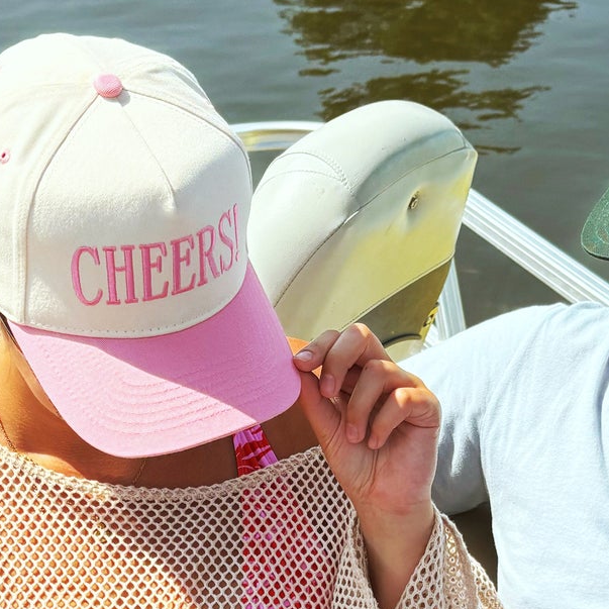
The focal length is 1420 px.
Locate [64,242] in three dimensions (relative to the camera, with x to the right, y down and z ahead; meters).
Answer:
(-0.22, -0.06, 1.32)

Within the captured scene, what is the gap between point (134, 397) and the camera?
136 centimetres

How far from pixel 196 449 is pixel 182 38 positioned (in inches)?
434

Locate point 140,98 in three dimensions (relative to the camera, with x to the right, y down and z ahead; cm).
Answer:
(-16, -20, 140)

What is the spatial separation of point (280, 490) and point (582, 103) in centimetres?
996

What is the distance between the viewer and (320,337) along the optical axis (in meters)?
1.50

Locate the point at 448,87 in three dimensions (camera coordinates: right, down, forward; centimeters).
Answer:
(117, -175, 1149)

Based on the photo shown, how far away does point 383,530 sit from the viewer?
151cm

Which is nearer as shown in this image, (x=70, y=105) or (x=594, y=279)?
(x=70, y=105)

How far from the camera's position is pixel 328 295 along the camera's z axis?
225 centimetres

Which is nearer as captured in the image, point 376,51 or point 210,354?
point 210,354

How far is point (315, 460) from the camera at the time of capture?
5.09 ft

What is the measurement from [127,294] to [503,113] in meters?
9.96

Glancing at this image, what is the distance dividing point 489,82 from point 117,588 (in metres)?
10.4

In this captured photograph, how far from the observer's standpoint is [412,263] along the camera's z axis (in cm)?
243

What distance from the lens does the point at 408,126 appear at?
236cm

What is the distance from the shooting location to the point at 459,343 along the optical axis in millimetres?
1958

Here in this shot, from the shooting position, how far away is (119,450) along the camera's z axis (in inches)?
52.4

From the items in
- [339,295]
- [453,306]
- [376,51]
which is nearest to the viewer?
[339,295]

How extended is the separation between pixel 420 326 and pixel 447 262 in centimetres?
13

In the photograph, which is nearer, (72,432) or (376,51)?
(72,432)

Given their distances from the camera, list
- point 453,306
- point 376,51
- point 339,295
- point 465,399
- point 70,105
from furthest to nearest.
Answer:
point 376,51 → point 453,306 → point 339,295 → point 465,399 → point 70,105

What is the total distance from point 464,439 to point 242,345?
56cm
